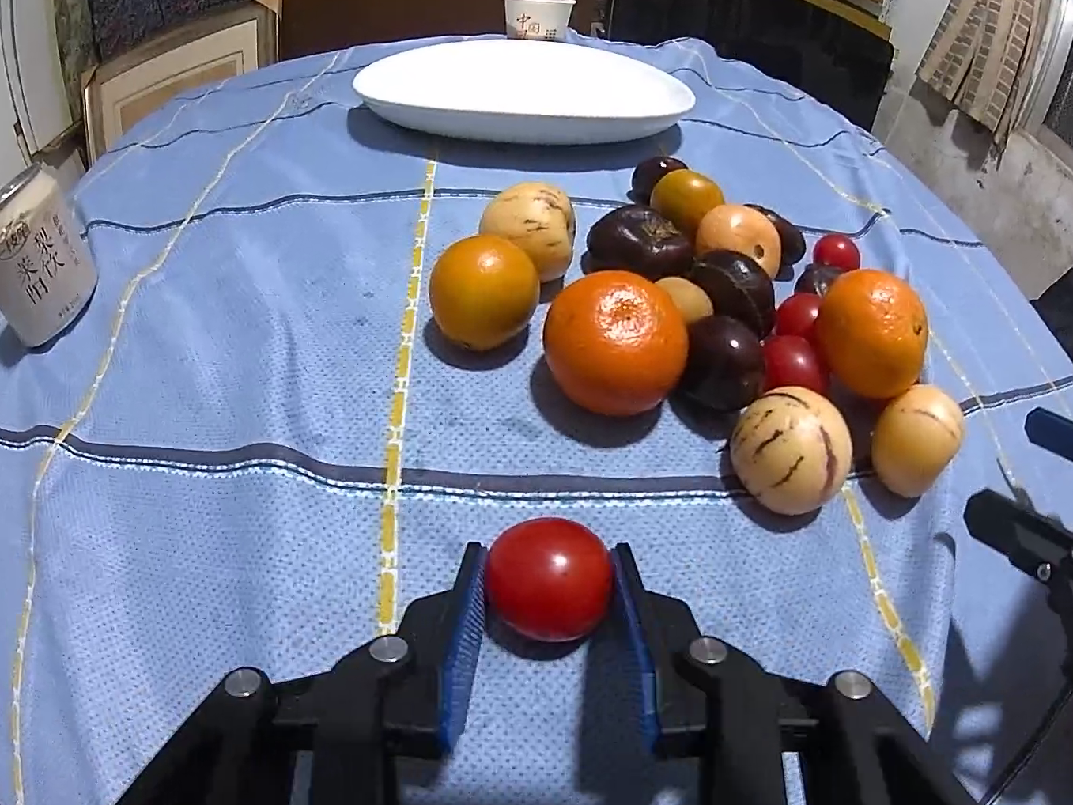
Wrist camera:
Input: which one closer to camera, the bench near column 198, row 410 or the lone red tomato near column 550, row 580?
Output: the lone red tomato
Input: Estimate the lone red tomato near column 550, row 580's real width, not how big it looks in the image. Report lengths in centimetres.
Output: 3.0 centimetres
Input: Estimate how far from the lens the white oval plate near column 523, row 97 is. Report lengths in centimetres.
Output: 31.8 centimetres
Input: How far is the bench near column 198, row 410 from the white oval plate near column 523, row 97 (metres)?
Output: 0.332 metres
